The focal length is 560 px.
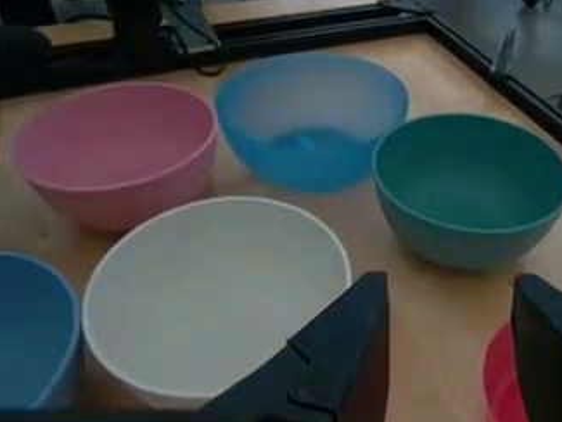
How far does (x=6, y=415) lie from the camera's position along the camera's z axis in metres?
0.041

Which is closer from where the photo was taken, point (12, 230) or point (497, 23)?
point (12, 230)

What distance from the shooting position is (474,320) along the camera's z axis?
0.389m

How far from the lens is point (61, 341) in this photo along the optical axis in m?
0.356

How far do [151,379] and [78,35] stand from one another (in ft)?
1.893

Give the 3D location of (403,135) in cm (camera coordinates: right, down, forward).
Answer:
(10.1, -6.2, 45.6)

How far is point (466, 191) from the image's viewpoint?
46.9cm

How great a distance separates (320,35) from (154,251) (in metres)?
0.447

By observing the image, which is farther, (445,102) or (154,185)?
(445,102)

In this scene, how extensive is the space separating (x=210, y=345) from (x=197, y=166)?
0.143 meters

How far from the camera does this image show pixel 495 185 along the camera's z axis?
0.457 m

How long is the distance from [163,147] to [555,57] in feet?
7.528

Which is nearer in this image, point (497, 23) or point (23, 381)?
point (23, 381)

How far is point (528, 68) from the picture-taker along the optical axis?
7.401 feet

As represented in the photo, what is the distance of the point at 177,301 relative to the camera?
0.391 m

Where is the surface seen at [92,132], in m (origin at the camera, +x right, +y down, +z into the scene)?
(-0.161, -0.069, 0.531)

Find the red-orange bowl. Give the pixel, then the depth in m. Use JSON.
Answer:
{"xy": [502, 405], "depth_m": 0.331}

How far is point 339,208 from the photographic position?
0.491m
